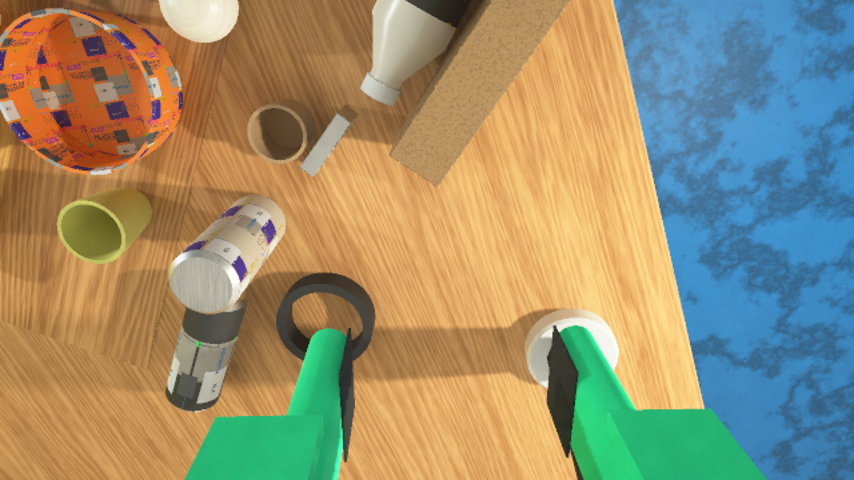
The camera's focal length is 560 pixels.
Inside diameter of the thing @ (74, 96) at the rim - 12.1 cm
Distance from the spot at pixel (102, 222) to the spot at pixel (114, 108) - 10.7 cm
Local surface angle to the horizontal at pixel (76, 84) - 0°
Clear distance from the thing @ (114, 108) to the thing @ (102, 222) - 2.0 cm
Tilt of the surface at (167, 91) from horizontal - 87°
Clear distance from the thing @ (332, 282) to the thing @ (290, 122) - 12.2 cm
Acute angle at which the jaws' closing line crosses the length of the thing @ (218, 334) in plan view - 69°
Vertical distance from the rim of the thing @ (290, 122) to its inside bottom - 3.6 cm
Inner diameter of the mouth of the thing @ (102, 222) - 5.1 cm
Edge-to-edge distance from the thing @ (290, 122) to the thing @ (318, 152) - 0.5 cm
